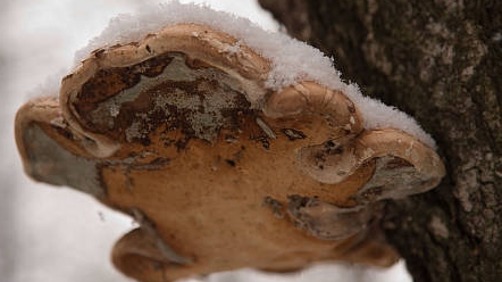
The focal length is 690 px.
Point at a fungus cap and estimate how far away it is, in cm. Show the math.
Location: (219, 156)
Edge pixels: (18, 112), (431, 187)
Apparent size = √((431 - 18)² + (187 - 112)²) = 420 px
Real size ≈ 14.5 cm
Depth = focal length · real size / apparent size = 690 · 14.5 / 420 = 23.8 cm
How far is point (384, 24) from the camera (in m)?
0.29
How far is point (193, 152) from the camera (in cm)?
24.0
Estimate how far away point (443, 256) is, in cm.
28.9
